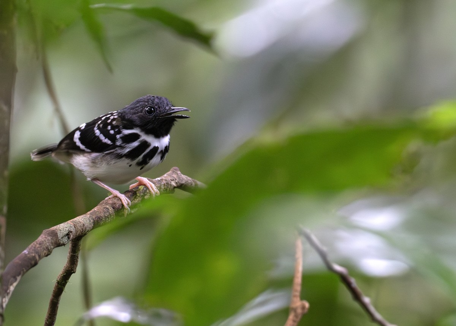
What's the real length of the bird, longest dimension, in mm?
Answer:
Around 92 millimetres.
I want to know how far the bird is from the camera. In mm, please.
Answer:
Around 398 millimetres.
